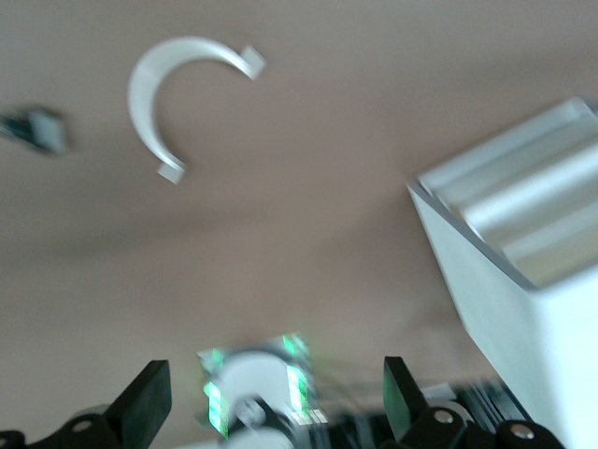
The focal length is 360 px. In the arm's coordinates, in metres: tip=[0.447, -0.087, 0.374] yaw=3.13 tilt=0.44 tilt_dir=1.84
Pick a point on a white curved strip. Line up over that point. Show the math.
White curved strip: pixel (169, 55)
Where the gripper would land: (256, 141)
Gap right in the picture: about -0.094 m
Gap up in the picture: about 0.110 m
Picture right, in the arm's axes = (cos(yaw), sin(yaw)) = (cos(3.13), sin(3.13)) = (-1.000, 0.012)
Picture up, in the arm's axes = (-sin(yaw), cos(yaw)) = (-0.012, -1.000)
Move = gap right * picture right + gap up * picture up = -0.094 * (-1.000, 0.012) + 0.110 * (-0.012, -1.000) = (0.093, -0.111) m
Target = tip + move = (0.447, -0.087) + (0.093, -0.111) = (0.540, -0.198) m
Distance to move = sqrt(0.093^2 + (-0.111)^2) = 0.145 m
Lined up to begin with (within 0.02 m)? 0.145 >= 0.02, so no
